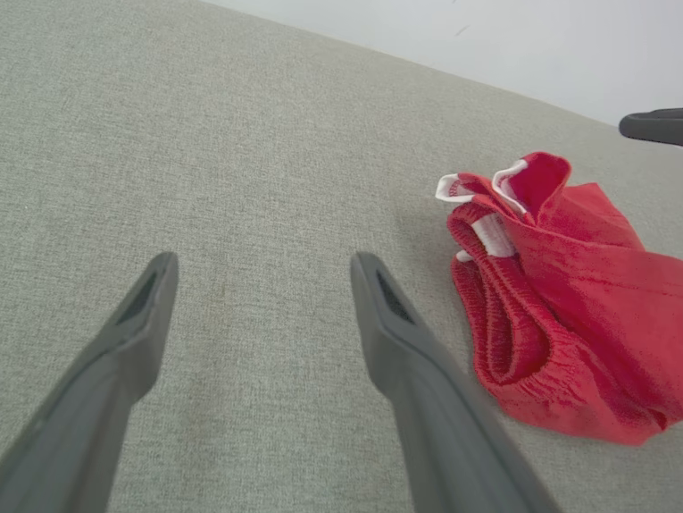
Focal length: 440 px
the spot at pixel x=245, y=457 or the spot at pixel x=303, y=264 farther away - the spot at pixel x=303, y=264
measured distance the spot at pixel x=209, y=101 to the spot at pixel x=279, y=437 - 212mm
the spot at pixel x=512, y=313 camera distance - 237mm
